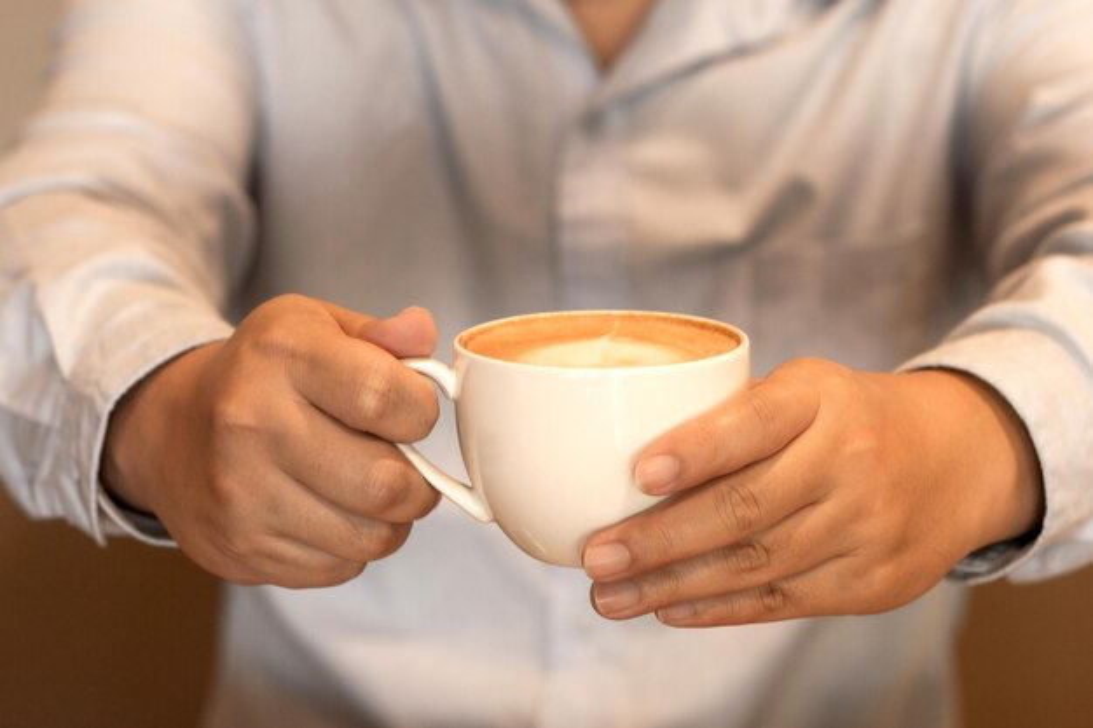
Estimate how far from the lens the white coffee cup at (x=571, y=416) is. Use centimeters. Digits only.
57.5
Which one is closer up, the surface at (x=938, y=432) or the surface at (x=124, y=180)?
surface at (x=938, y=432)
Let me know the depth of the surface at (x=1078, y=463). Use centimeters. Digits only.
69.1
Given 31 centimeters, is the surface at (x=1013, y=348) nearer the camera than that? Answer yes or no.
no
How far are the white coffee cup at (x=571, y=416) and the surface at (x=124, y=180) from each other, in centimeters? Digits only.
36.5
